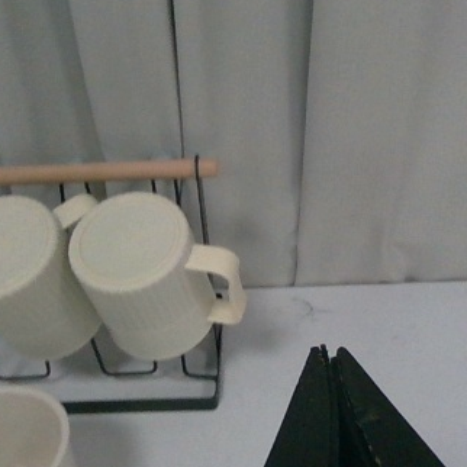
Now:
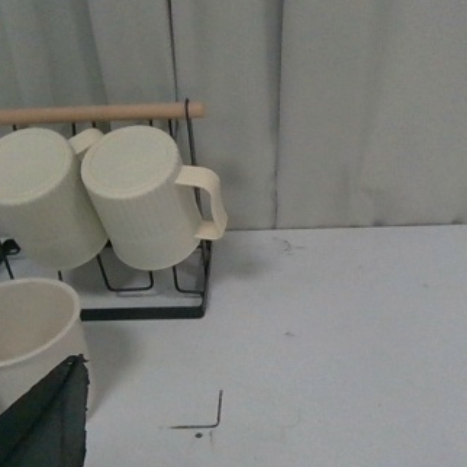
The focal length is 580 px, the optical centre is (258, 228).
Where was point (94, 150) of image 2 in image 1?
[86, 225]
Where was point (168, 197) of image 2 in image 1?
[177, 285]
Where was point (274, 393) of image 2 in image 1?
out of view
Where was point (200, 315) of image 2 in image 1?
[213, 406]
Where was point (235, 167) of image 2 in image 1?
[250, 222]
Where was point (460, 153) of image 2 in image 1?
out of view
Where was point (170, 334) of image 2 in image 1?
[178, 431]
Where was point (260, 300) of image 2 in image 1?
[282, 384]
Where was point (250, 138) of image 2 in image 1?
[268, 190]
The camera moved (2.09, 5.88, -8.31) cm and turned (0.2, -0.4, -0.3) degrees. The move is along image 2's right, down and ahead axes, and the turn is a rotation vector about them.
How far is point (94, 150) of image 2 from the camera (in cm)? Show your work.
In image 1: (86, 225)
Lens distortion: small
Corrected for the turn = (86, 225) rotated by (-0.2, 0.4, 0.3) degrees = (90, 226)
Shift in y = 226 - 150 = 76 px
Pixels from centre = 226 - 228 = -2 px
Depth = (focal length * move down - pixels from centre * move ahead) / shift = (580 * 5.88 - (-2) * (-8.31)) / 76 = (3410.4 - 16.62) / 76 = 3393.78 / 76 = 44.7 cm
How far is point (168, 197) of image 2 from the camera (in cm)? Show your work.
In image 1: (177, 285)
Lens distortion: small
Corrected for the turn = (177, 285) rotated by (-0.2, 0.4, 0.3) degrees = (181, 287)
Shift in y = 287 - 197 = 90 px
Pixels from centre = 287 - 228 = 59 px
Depth = (focal length * move down - pixels from centre * move ahead) / shift = (580 * 5.88 - 59 * (-8.31)) / 90 = (3410.4 - (-490.29)) / 90 = 3900.69 / 90 = 43.3 cm
